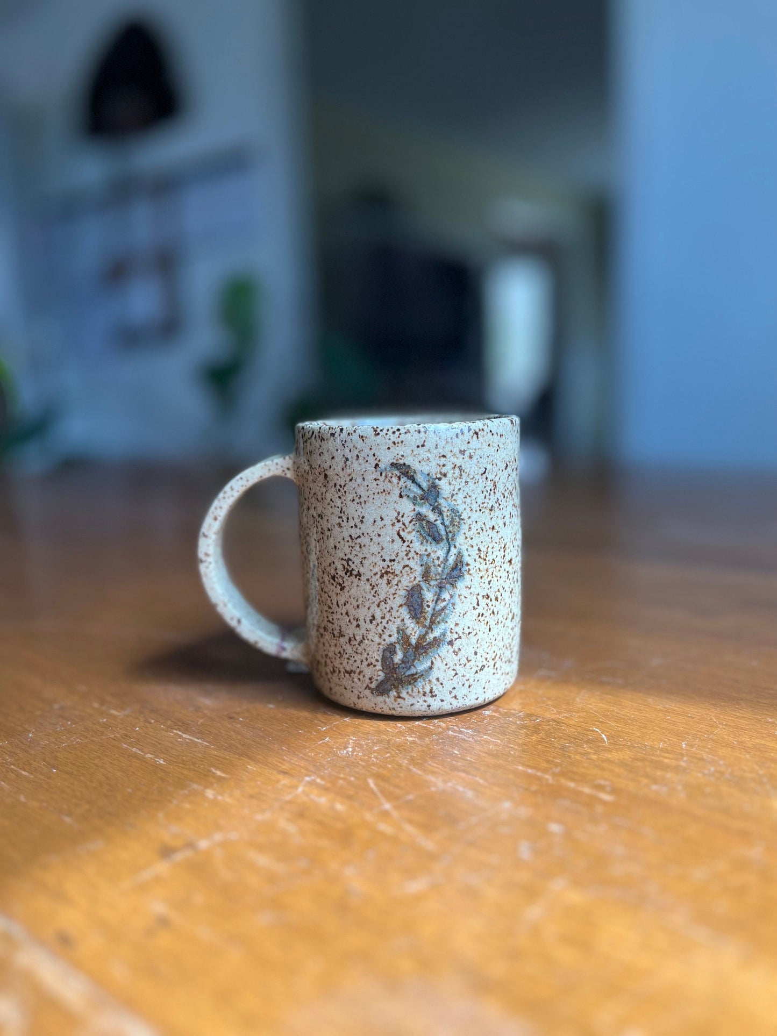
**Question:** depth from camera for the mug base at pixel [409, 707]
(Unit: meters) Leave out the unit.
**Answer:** 0.404

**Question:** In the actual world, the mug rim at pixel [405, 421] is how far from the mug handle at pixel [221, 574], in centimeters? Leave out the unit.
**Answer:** 9.1

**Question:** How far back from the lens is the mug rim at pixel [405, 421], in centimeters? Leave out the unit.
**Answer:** 44.7

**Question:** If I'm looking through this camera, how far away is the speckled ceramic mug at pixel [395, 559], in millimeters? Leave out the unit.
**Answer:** 399

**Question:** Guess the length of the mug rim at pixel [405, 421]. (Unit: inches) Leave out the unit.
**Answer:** 3.2

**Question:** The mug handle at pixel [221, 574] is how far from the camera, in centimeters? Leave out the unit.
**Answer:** 43.8

